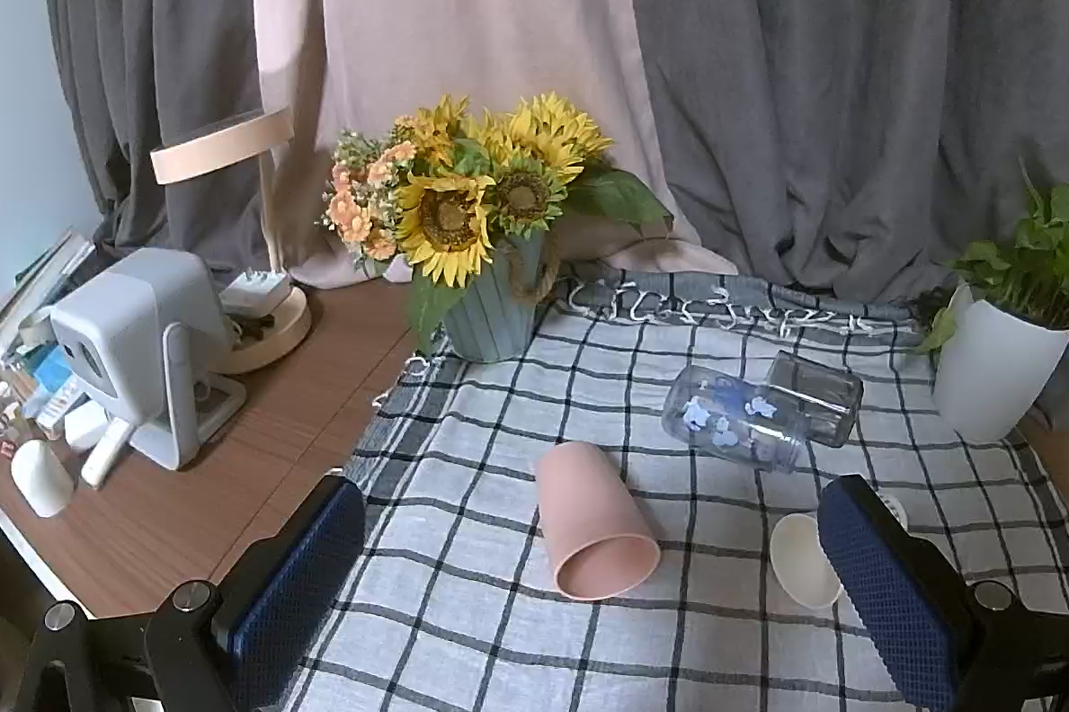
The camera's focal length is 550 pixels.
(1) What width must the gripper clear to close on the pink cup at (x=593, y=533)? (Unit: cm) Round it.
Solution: 7 cm.
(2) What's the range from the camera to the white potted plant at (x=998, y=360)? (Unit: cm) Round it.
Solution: 42 cm.
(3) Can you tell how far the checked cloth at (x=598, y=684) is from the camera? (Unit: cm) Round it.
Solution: 30 cm.
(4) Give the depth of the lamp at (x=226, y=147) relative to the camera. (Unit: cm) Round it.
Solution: 44 cm.
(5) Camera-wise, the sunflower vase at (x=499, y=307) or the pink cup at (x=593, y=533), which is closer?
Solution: The pink cup.
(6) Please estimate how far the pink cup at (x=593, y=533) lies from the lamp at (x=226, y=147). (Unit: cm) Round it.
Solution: 49 cm.
